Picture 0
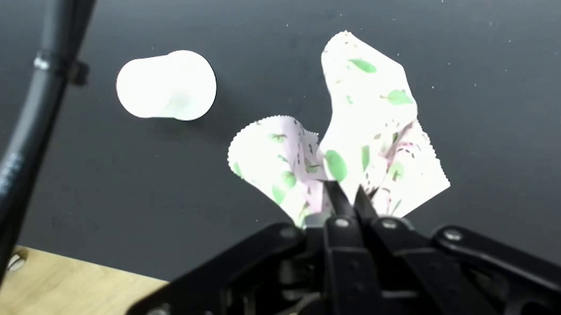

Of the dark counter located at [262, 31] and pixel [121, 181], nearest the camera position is the dark counter located at [262, 31].
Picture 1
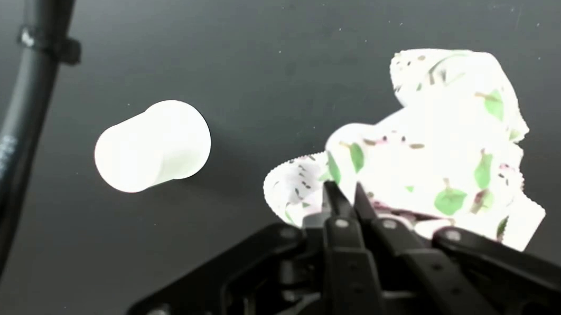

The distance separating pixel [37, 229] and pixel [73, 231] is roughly 4.8 cm.
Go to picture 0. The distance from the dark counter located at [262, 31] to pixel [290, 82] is 7.1 cm.
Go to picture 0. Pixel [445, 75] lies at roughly 45.7 cm from the camera.
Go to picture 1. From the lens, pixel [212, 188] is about 45.0 cm away.
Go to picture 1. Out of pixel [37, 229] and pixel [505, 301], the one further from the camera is pixel [37, 229].
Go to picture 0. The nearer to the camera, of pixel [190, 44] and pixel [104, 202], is pixel [190, 44].
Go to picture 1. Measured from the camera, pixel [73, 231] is 48.1 cm away.
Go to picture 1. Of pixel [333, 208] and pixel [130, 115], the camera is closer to pixel [333, 208].
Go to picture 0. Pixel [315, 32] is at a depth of 47.3 cm.
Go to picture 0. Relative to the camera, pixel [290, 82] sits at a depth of 49.0 cm.
